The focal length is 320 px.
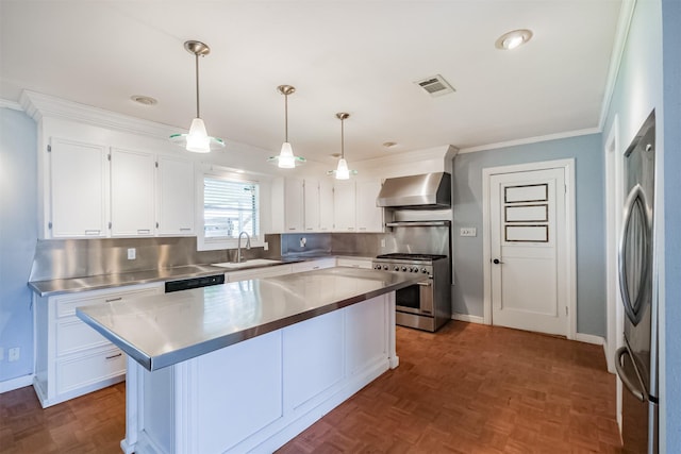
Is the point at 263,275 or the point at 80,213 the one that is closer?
the point at 80,213

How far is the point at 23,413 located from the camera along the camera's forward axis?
7.64ft

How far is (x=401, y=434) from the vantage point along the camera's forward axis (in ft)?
6.73

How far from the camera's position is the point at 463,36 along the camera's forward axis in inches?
71.1

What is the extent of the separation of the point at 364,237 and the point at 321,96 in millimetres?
3200

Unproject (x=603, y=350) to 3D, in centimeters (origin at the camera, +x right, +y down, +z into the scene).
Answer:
(281, 132, 337)

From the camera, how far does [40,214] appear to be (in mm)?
2666

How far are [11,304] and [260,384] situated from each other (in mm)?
2451

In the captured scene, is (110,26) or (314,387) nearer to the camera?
(110,26)

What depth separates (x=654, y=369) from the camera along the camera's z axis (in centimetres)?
109

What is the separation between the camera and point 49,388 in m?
2.41

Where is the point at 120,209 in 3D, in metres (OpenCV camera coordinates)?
(-2.09, -0.16, 3.00)

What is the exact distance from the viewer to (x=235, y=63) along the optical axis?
208 centimetres

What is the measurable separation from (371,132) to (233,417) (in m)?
2.98

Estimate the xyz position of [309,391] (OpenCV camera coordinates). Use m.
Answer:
(-0.22, 1.14, 2.19)

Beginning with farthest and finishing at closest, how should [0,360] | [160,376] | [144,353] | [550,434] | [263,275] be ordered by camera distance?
[263,275] > [0,360] > [550,434] > [160,376] > [144,353]

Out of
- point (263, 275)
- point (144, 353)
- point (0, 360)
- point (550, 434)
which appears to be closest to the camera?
point (144, 353)

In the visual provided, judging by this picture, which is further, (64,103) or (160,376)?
(64,103)

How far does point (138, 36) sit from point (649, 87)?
2469 millimetres

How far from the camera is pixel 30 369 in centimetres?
273

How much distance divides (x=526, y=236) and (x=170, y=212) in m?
4.22

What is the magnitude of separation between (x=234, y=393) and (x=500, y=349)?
115 inches

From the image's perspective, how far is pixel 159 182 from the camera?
329cm
